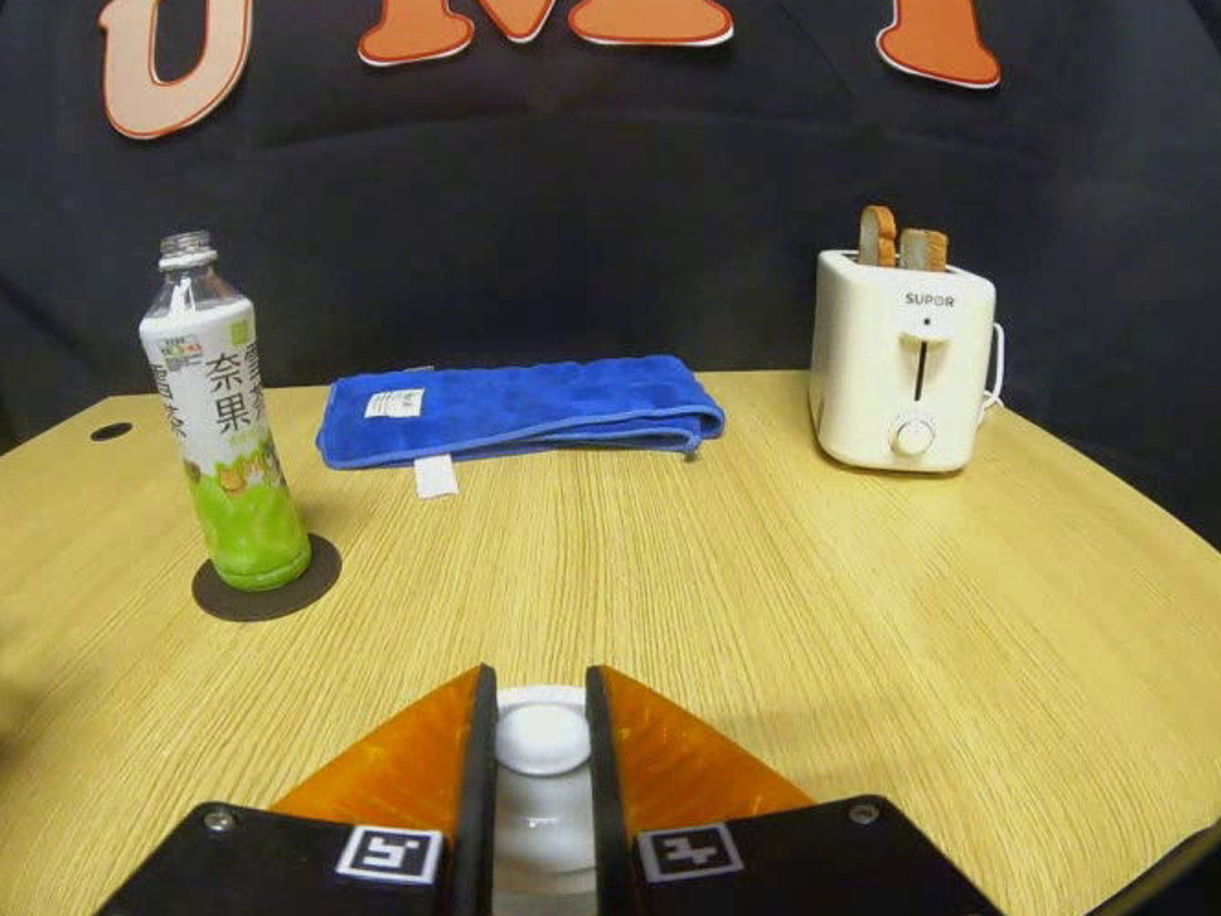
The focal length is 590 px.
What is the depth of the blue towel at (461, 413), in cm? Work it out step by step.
Real size ≈ 39.0 cm
Edge pixels: (323, 421), (714, 401)
Size in pixels = √((714 − 323)² + (421 − 401)²) = 392 px
Depth = focal length × real size / size in pixels = 590 × 39.0 / 392 = 58.7 cm
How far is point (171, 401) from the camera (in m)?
0.266
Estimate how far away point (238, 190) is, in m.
0.595
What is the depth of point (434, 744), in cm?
10.5
